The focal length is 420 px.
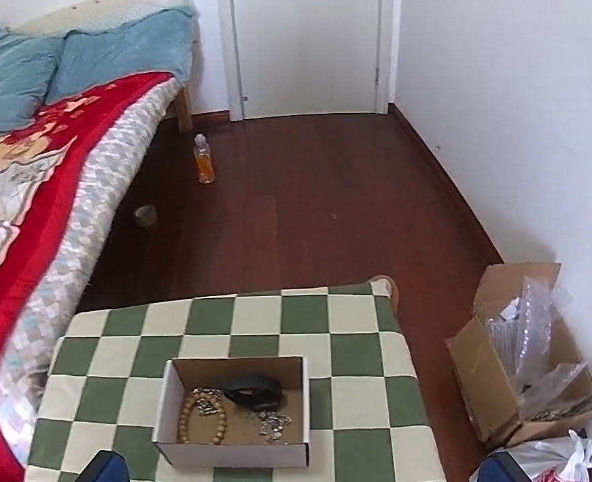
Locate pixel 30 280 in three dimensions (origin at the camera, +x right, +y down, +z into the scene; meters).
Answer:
(-0.503, 0.049, 0.684)

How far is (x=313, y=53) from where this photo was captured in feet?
7.03

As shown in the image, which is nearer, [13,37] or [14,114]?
[14,114]

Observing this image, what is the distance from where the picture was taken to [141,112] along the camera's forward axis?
1375mm

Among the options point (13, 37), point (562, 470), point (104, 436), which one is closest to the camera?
point (104, 436)

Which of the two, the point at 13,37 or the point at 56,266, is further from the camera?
the point at 13,37

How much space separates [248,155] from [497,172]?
3.816ft

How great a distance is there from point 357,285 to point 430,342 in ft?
1.78

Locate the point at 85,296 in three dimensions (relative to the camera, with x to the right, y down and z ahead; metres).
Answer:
(-0.712, 0.158, 1.291)

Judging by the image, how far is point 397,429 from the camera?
47.2 cm

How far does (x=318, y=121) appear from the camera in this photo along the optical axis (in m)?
2.32

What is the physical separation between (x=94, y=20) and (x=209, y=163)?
1.06 metres

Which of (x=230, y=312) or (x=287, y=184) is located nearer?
(x=230, y=312)

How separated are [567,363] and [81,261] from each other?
1127 millimetres

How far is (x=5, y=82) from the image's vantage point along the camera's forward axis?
4.810 feet

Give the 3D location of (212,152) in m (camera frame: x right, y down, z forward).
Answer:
(-0.412, -0.451, 2.050)

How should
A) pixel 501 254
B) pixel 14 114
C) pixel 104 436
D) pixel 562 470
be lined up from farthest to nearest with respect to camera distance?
pixel 14 114
pixel 501 254
pixel 562 470
pixel 104 436

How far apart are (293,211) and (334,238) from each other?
0.748 ft

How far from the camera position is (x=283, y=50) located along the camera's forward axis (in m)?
2.12

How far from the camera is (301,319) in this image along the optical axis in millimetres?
620

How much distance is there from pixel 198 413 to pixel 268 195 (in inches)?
49.74

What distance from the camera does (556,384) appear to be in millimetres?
766

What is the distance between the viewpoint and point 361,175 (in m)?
1.81
